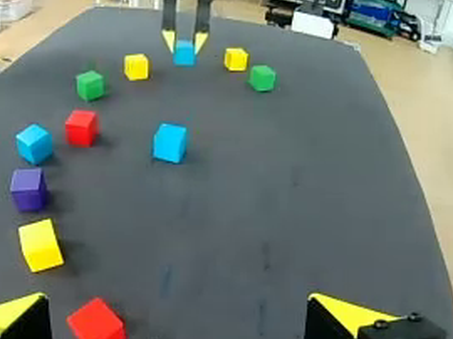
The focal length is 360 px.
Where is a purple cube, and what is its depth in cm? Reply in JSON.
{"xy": [29, 180], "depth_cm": 32.2}
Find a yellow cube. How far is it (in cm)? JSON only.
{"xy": [39, 245], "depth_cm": 26.9}
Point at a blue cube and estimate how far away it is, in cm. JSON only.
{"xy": [170, 138], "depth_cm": 38.9}
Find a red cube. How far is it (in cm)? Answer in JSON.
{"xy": [96, 326], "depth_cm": 22.4}
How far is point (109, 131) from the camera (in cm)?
43.7
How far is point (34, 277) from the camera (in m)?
0.278
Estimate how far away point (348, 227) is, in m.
0.347
